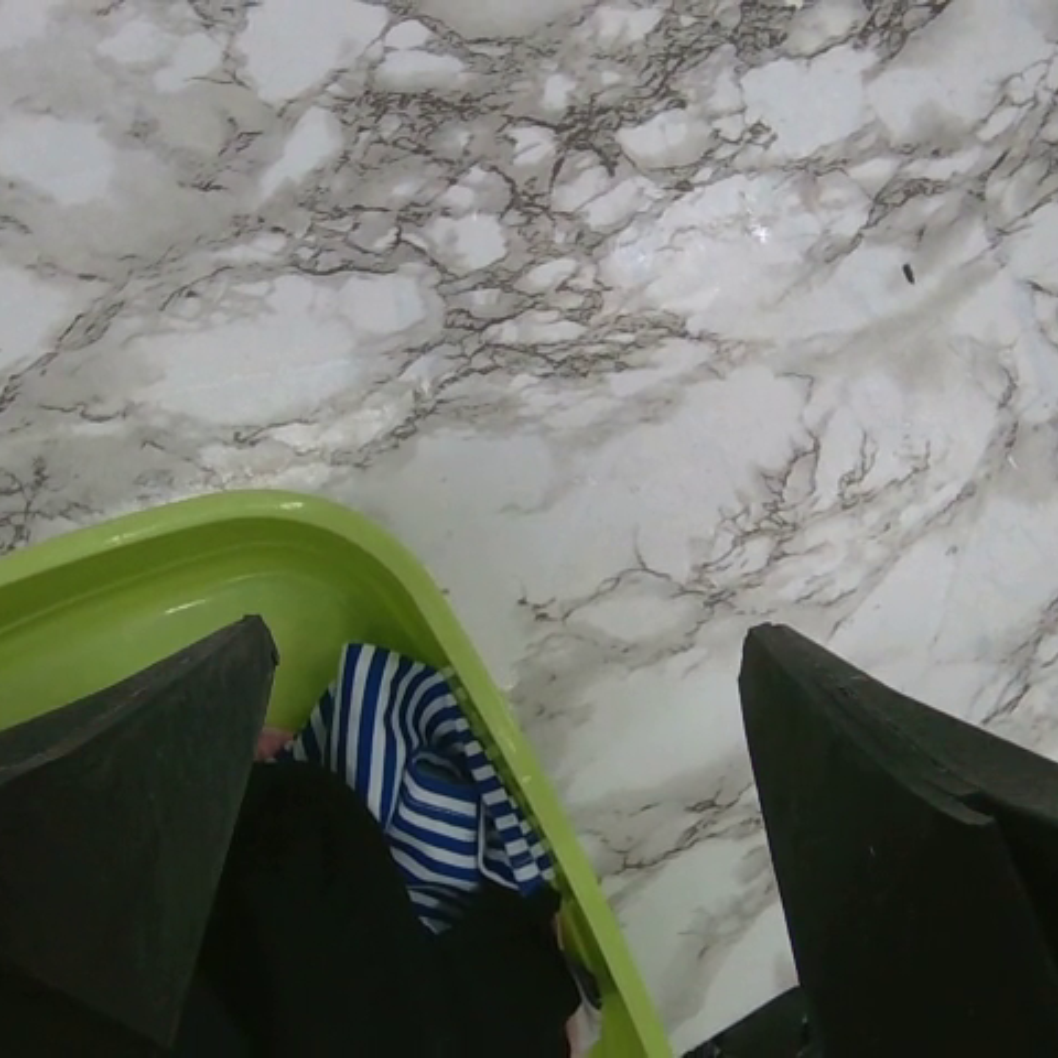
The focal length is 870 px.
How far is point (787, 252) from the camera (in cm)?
36.9
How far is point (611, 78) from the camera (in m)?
0.348
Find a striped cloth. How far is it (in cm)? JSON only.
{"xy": [391, 728], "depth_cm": 30.5}
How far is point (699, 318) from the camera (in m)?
0.363
